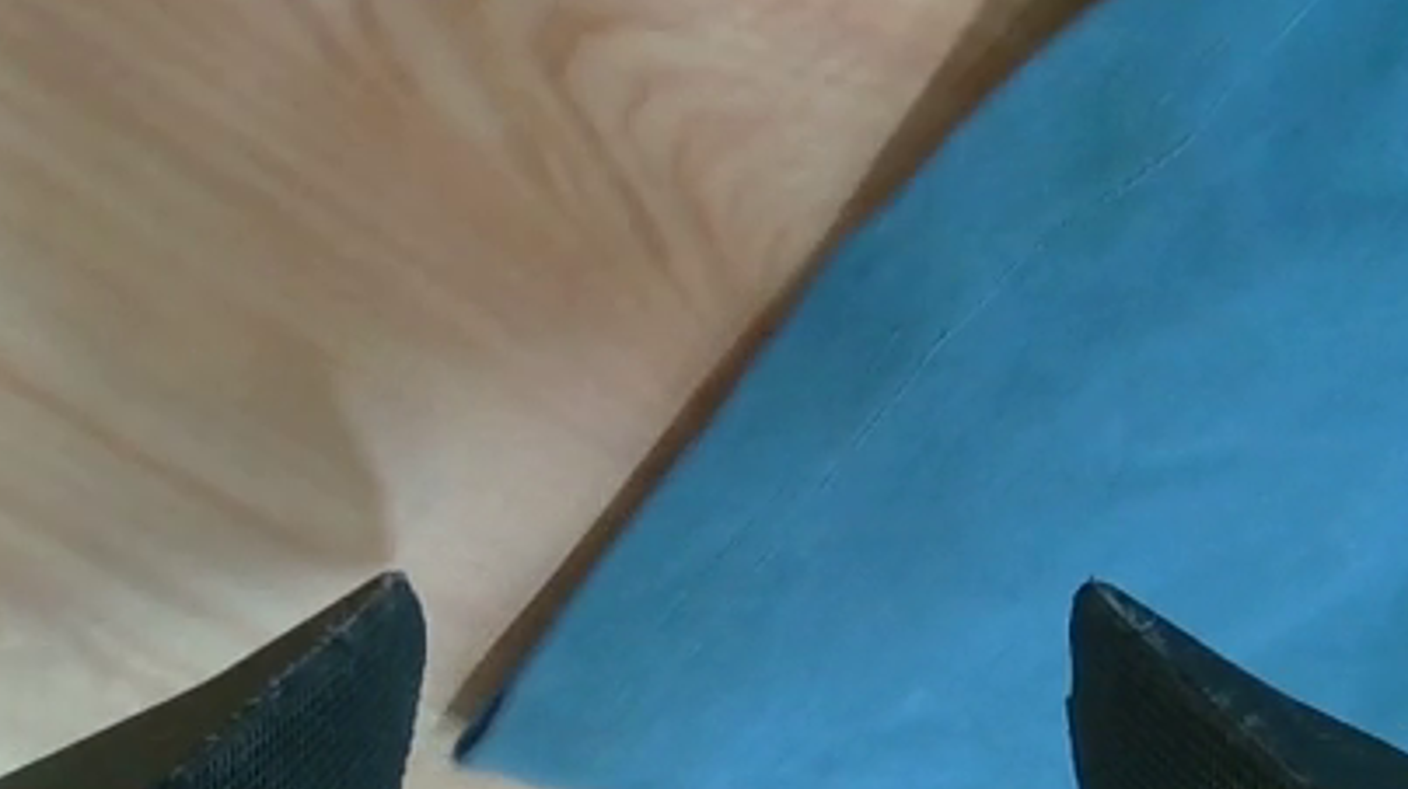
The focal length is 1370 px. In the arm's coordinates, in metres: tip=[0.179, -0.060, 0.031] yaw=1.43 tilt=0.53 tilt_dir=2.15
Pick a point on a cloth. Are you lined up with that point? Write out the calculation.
Cloth: at (1367, 301)
Where the gripper would land: (664, 511)
Offset right in the image ≈ 0.099 m
Offset up in the image ≈ 0.016 m
Image right, in the arm's axes = (cos(yaw), sin(yaw)) = (cos(1.43), sin(1.43)) = (0.140, 0.990)
Image up, in the arm's axes = (-sin(yaw), cos(yaw)) = (-0.990, 0.140)
Move = offset right · image right + offset up · image up = 0.099 · (0.140, 0.990) + 0.016 · (-0.990, 0.140) = (-0.002, 0.100) m
New position = tip + move = (0.179, -0.060) + (-0.002, 0.100) = (0.177, 0.040) m
Distance to move = √((-0.002)² + 0.100²) = 0.100 m
Lined up (within 0.02 m)? 0.100 ≥ 0.02, so no
